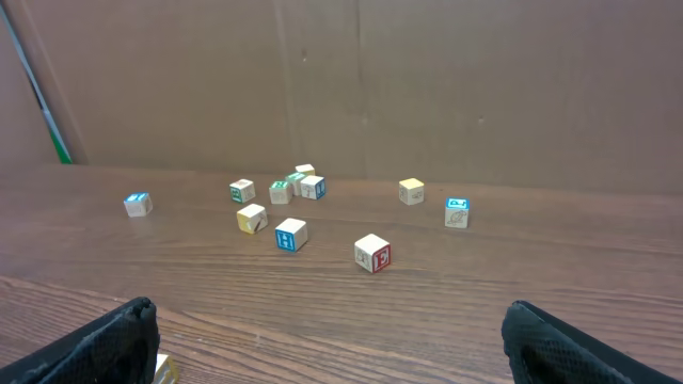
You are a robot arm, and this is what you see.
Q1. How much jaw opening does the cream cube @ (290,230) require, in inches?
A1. 1.7in

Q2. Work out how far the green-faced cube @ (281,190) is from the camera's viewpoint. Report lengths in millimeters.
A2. 574mm

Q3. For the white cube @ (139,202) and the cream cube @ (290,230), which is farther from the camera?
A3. the white cube

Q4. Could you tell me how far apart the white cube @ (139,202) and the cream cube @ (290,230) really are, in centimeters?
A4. 30.1cm

